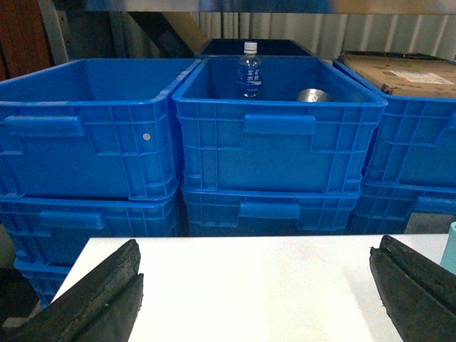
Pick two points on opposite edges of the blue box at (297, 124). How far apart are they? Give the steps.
Physical size ≈ 29.6 cm
Edges: (179, 120), (374, 127)
Apparent size = √((374 − 179)² + (127 − 120)²) = 195 px
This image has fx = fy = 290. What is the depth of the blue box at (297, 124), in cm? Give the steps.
Depth = focal length × physical size ÷ apparent size = 290 × 29.6 ÷ 195 = 44.0 cm
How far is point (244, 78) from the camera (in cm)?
70.7
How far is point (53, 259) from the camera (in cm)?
55.3
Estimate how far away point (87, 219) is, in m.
0.470
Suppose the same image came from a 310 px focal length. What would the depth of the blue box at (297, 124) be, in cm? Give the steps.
Depth = focal length × physical size ÷ apparent size = 310 × 29.6 ÷ 195 = 47.1 cm
